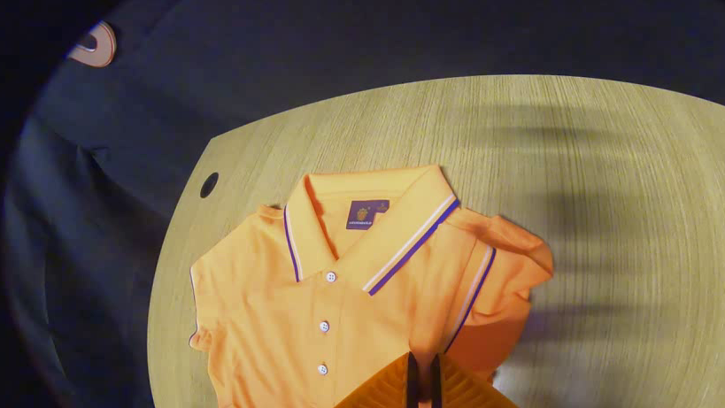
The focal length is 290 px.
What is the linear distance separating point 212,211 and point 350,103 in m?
0.267

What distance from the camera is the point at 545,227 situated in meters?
0.169

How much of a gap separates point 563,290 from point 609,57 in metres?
0.257

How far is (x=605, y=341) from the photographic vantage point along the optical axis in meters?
0.109

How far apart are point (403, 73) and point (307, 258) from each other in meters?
0.252

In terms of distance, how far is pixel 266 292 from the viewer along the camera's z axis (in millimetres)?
259

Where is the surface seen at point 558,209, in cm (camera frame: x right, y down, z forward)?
(13.9, 0.0, 17.0)

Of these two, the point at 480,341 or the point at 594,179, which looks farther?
the point at 594,179

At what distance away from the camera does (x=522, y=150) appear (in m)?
0.206

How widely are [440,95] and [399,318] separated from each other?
25.2cm

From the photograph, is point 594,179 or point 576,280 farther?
point 594,179

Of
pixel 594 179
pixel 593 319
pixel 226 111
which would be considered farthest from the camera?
pixel 226 111

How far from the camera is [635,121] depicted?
0.522 feet

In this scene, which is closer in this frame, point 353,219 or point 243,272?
point 353,219

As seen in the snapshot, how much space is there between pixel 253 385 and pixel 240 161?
0.351 meters

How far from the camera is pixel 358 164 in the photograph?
0.937 feet

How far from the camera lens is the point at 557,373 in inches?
4.60

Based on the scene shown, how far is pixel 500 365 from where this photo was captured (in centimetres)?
13.9

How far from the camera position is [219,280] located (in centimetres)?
31.1

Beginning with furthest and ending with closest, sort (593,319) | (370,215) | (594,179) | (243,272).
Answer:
(243,272), (370,215), (594,179), (593,319)

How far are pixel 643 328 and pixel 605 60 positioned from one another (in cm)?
27.5

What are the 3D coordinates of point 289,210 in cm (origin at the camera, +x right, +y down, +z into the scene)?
(-7.5, 0.6, 28.4)

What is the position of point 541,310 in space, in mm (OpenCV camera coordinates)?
(114, 76, 144)
